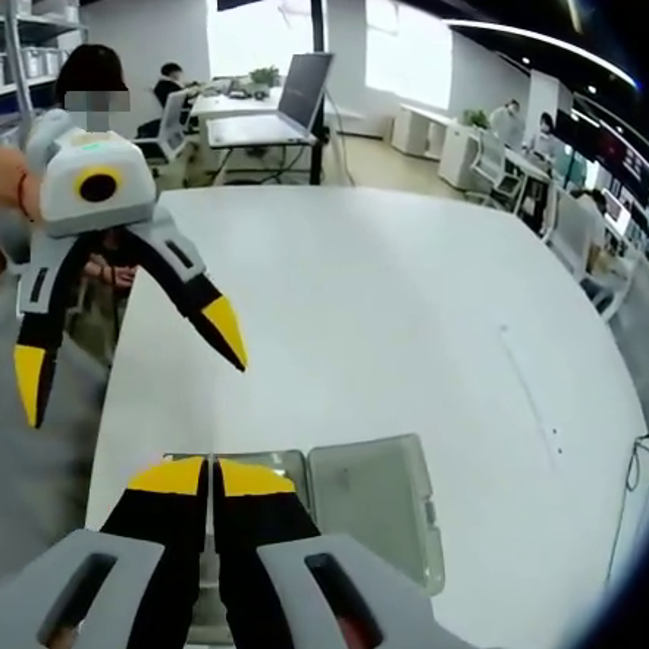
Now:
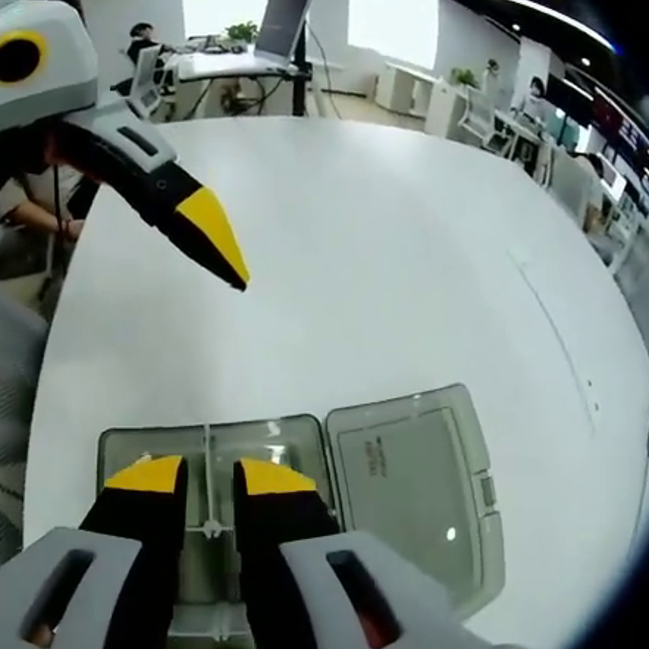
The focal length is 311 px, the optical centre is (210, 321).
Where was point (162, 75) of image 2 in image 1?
[187, 116]
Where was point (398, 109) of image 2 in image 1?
[414, 151]
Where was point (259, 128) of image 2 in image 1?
[276, 198]
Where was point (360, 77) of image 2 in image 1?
[377, 120]
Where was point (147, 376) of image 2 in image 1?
[186, 419]
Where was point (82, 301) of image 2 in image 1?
[133, 357]
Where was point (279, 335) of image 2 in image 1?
[283, 393]
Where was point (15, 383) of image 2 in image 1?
[76, 415]
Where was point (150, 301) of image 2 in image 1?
[188, 362]
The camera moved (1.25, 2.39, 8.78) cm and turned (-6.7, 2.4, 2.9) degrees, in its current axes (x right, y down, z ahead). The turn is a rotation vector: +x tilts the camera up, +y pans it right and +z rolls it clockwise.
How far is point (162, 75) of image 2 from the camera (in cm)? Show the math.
Match in image 1: (187, 116)
Lens distortion: too large to triangulate
Depth by eye ≈ 218.7 cm
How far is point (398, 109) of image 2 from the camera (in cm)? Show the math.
Match in image 1: (414, 151)
Lens distortion: too large to triangulate
Depth by eye ≈ 300.1 cm
